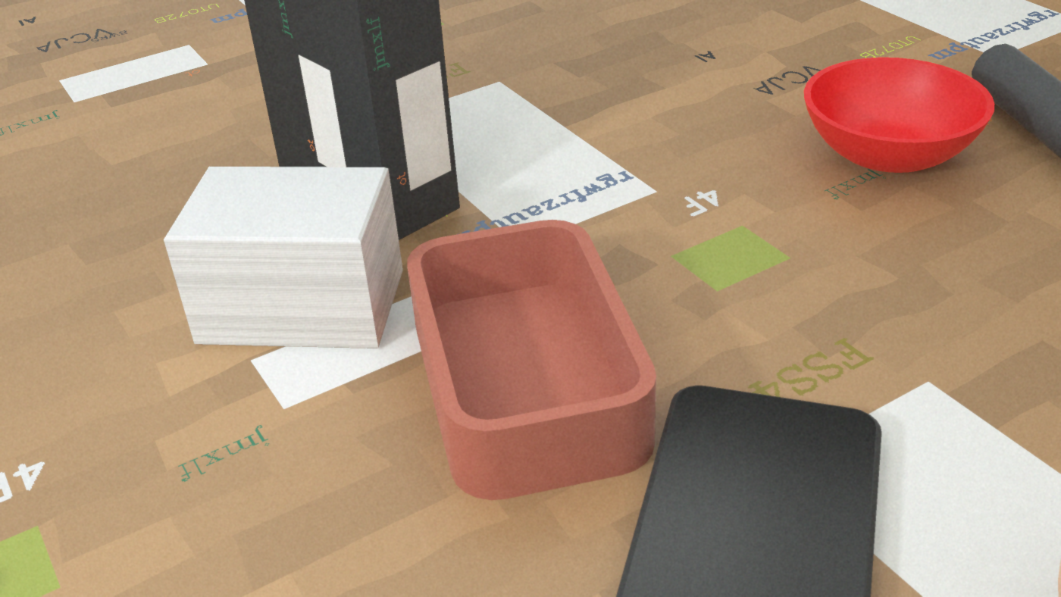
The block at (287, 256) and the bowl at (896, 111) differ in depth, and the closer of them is the block.
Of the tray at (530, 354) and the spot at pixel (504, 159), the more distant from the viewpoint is the spot at pixel (504, 159).
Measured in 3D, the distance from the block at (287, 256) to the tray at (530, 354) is 3.6 inches.
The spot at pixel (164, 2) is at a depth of 27.5 inches.
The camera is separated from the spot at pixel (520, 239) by 16.8 inches.
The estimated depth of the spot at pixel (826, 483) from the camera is 13.6 inches.
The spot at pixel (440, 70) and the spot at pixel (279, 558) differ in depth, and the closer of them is the spot at pixel (279, 558).
